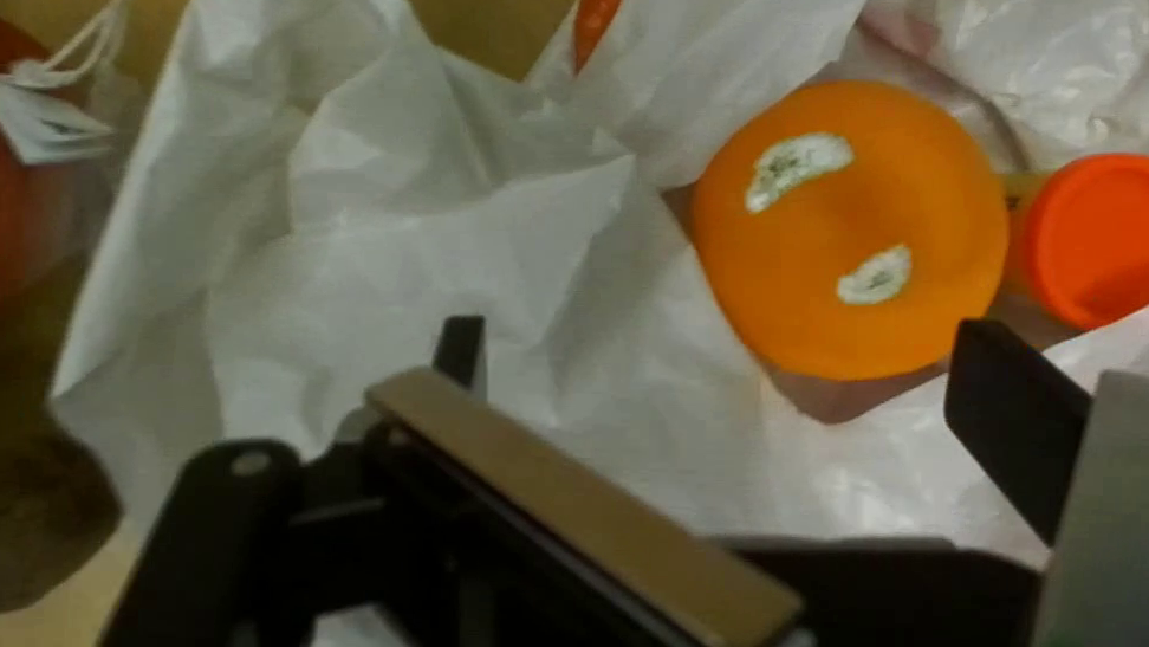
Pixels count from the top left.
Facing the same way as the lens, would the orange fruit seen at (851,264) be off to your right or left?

right

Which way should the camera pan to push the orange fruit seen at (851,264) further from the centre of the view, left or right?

left

